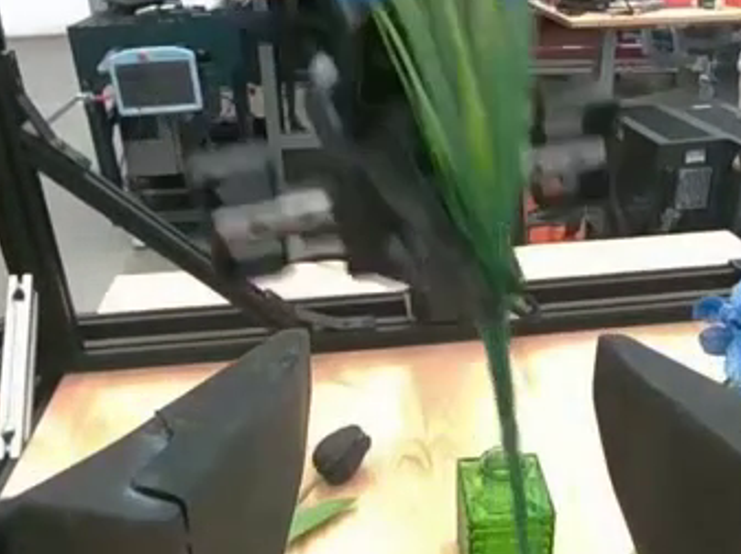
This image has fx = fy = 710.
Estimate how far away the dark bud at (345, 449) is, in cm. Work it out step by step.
Actual span ≈ 4.4 cm
Edges: (321, 474), (364, 431)
Span in the image = √((364 - 321)² + (474 - 431)²) = 61 px
Depth = focal length × actual span / span in the image = 710 × 4.4 / 61 = 51.2 cm
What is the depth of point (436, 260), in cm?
24.4
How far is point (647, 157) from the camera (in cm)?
224.5
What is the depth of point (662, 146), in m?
2.165
